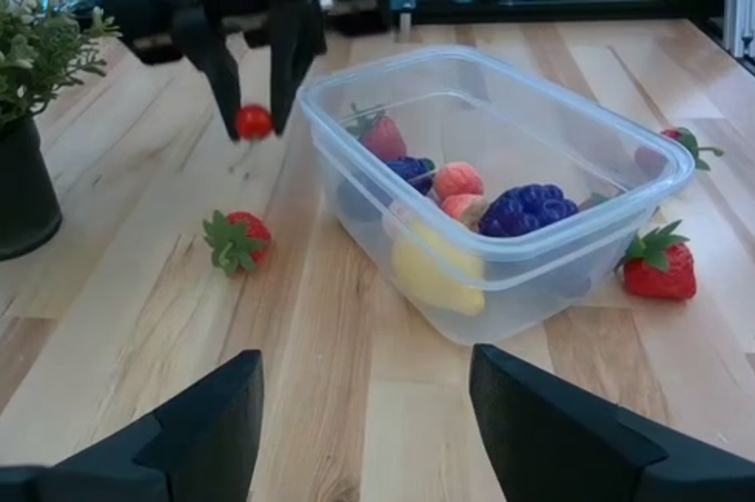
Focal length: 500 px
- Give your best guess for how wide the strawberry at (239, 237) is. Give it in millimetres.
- ~35 mm
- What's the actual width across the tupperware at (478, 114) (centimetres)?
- ~17.4 cm
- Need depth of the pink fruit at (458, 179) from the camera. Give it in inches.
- ~12.1 in
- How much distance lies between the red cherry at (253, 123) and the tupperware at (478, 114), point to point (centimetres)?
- ~14.1 cm
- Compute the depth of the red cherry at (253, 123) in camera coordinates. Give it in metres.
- ~0.316 m
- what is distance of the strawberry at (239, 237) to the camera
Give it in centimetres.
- ~28.4 cm
